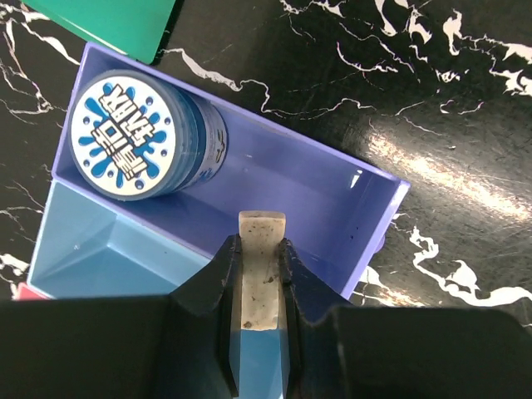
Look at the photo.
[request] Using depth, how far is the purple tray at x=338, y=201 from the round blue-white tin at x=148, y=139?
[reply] 0.12m
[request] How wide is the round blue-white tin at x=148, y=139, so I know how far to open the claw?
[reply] 0.09m
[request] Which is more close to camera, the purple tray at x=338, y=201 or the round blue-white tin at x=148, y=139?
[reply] The round blue-white tin
